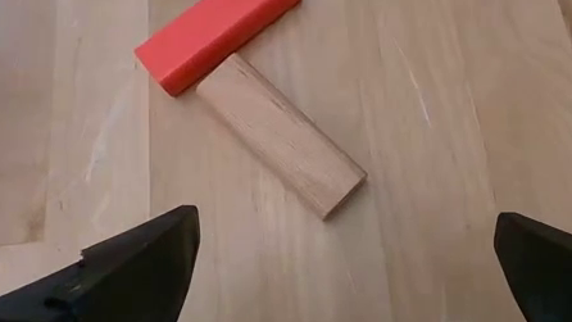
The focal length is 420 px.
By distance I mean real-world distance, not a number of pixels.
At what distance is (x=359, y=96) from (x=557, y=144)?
0.085 metres

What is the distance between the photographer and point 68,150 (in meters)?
0.196

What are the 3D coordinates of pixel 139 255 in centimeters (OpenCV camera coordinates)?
(-2.7, 1.8, 7.9)

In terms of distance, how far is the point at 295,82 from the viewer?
18.7cm

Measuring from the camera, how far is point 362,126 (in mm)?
177

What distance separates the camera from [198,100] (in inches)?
7.57

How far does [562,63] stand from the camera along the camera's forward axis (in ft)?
0.559

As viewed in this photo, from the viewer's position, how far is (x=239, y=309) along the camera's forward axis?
6.53 inches

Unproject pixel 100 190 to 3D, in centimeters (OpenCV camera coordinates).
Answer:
(-8.1, 1.3, 18.8)

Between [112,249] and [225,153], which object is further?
[225,153]

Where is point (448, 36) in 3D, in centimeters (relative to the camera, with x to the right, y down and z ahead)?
(7.3, -5.6, 18.2)

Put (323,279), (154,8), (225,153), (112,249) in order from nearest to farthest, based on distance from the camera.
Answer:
(112,249) → (323,279) → (225,153) → (154,8)

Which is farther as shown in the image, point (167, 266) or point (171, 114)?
point (171, 114)

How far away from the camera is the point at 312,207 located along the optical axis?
0.170 m

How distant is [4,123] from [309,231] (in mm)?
153

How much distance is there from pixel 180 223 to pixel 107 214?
10.4 cm

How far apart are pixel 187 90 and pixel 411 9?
11.0 centimetres

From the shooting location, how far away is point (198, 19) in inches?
7.41

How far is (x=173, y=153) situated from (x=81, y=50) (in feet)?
0.242

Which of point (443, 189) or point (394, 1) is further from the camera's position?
point (394, 1)

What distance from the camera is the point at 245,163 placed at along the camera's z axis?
0.181 m

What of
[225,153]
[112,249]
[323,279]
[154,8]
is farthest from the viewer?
[154,8]

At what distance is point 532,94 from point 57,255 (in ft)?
0.704
